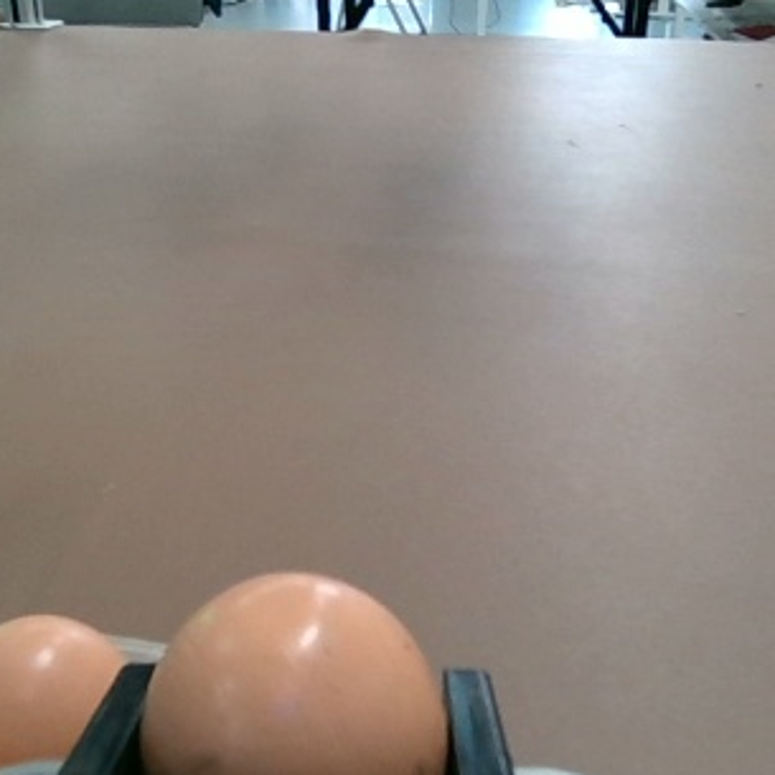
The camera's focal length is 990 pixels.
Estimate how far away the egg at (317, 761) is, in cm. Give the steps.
Physical span ≈ 4.0 cm
Edges: (143, 761), (445, 761)
Span in the image = 445 - 143 = 302 px
Distance from the camera = focal length × physical span / span in the image = 990 × 4.0 / 302 = 13.1 cm
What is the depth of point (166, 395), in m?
0.403
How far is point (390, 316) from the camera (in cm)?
47.5
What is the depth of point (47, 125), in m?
0.805
